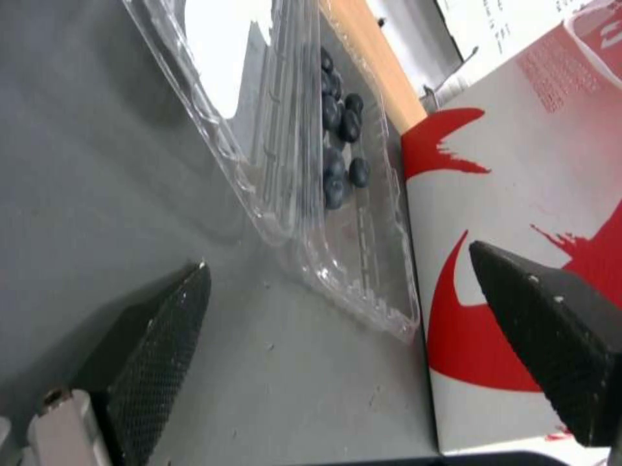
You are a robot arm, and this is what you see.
Let me know the depth of pixel 379,382. Roughly 18.6 cm.
In this photo, does pixel 414,158 lie less than 60 cm from the point the shot was taken from? Yes.
distance from camera to pixel 155,207? Close to 11.0 cm.
From pixel 407,316, how far is pixel 155,207? About 18.8 cm apart.
What is the depth value of pixel 461,345? Pixel 461,345 sits about 24.0 cm away.
distance camera pixel 407,316 Pixel 407,316 sits about 23.7 cm away.
How far is pixel 414,158 located from pixel 461,345? Straight line: 18.2 cm.
